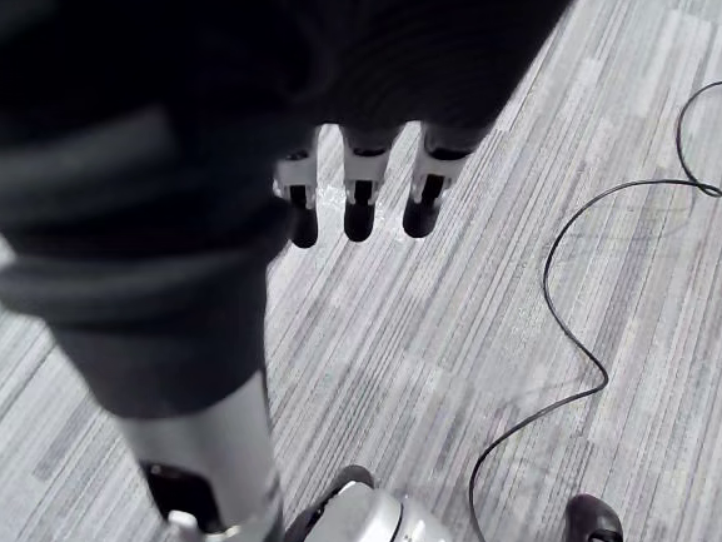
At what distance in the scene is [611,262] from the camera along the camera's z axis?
2.145ft

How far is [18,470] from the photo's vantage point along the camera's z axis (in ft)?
1.725

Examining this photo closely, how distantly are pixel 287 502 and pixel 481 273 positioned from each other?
1.521 ft

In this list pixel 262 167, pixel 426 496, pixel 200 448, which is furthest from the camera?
pixel 426 496

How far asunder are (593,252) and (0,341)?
1.018 meters

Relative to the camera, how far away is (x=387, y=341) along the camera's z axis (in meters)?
0.599

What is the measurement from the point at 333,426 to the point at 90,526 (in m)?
0.381

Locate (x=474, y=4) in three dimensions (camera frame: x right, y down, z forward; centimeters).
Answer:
(1.8, -4.2, 6.3)

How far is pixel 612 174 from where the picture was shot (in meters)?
0.720

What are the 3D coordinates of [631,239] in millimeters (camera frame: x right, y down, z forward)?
(451, -51, 670)

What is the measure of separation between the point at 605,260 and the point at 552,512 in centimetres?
39.8

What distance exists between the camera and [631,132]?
2.484 feet

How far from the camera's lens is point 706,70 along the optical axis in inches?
32.27

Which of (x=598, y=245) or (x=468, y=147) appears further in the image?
(x=598, y=245)

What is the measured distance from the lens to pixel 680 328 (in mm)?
614

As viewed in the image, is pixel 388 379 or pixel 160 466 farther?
pixel 388 379

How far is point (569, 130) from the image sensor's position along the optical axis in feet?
2.479

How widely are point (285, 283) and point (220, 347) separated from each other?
0.566 metres

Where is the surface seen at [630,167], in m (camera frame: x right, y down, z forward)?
(0.483, -0.186, 0.726)

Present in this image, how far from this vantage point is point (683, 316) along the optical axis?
0.621 m

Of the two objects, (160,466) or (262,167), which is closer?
(262,167)

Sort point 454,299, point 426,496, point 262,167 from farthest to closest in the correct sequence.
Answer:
point 454,299 → point 426,496 → point 262,167

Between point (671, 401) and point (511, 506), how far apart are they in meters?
0.288
